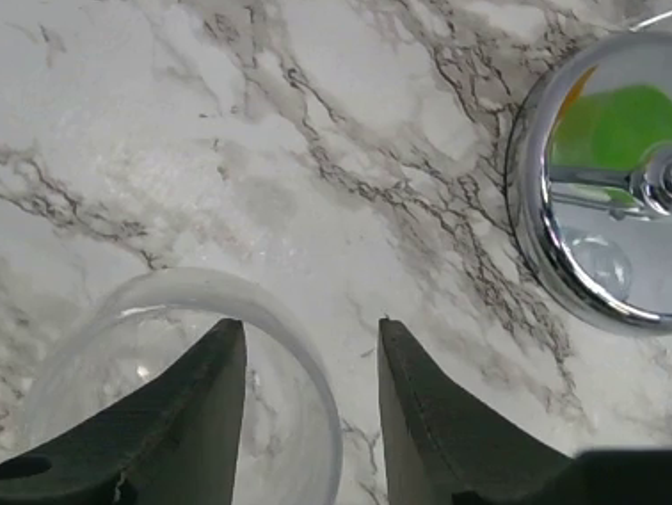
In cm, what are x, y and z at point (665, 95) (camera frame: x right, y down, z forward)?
(15.5, -7.4, 32.3)

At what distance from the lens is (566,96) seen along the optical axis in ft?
1.036

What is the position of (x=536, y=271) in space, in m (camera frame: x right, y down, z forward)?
(0.095, 0.009, 0.329)

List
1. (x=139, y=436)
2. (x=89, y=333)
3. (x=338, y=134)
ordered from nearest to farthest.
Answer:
(x=139, y=436), (x=89, y=333), (x=338, y=134)

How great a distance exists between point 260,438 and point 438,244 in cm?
11.8

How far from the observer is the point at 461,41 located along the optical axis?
328 millimetres

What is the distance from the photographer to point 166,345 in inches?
11.67

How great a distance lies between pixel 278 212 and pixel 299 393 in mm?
80

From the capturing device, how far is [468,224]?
325 mm

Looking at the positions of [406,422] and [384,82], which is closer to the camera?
[406,422]

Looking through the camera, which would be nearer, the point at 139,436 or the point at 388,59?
the point at 139,436

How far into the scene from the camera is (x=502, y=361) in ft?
1.070

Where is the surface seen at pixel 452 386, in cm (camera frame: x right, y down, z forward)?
(1.7, 2.0, 10.3)

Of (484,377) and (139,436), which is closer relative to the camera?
(139,436)

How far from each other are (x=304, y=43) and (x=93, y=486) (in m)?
0.274

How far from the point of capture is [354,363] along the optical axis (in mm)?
312

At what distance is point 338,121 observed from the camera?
0.314m

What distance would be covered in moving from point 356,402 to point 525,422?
0.083 meters

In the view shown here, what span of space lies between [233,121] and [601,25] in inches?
7.45

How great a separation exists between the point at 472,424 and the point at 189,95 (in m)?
0.245

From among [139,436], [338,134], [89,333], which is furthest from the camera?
[338,134]

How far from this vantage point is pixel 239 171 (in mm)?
305

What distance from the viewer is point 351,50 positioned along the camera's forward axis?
31.7 centimetres
